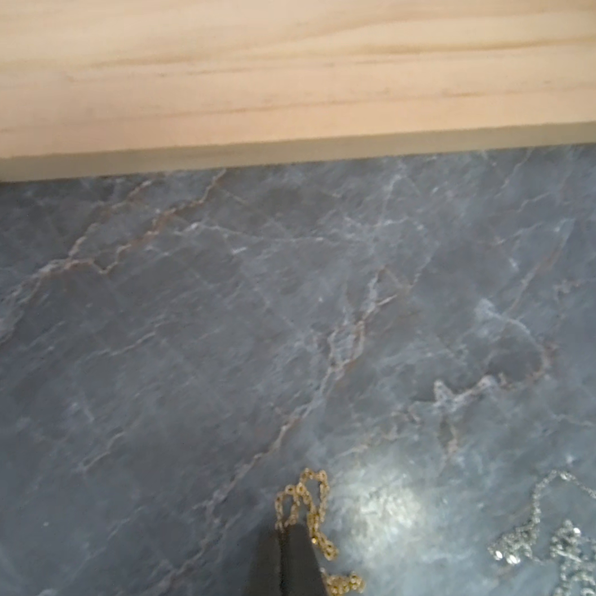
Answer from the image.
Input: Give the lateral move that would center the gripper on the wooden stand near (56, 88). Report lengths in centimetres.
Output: I'd say 5.1 centimetres to the left.
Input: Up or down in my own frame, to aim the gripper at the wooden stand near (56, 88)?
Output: Go up.
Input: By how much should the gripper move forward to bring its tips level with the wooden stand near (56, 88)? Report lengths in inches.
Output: 1.6 inches ahead.
